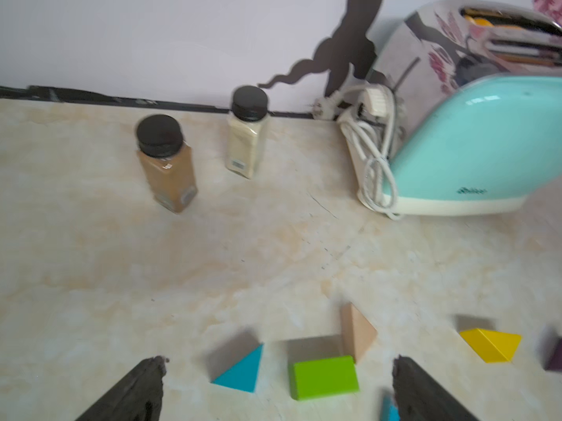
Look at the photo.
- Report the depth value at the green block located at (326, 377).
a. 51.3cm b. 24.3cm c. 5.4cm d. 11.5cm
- b
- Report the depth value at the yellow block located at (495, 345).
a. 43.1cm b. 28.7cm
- b
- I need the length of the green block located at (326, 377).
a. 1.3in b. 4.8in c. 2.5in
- c
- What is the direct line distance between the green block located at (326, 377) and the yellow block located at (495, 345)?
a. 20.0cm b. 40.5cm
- a
